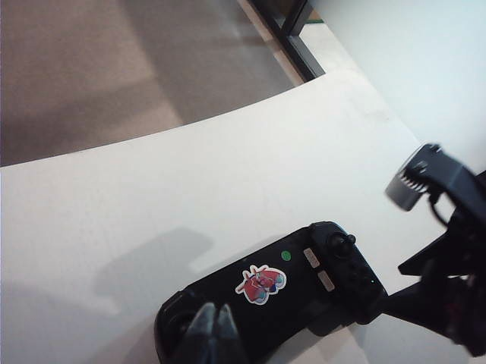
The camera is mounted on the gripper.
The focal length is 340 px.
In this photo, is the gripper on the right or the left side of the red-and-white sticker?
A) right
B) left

B) left

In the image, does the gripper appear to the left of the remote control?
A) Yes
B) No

A) Yes

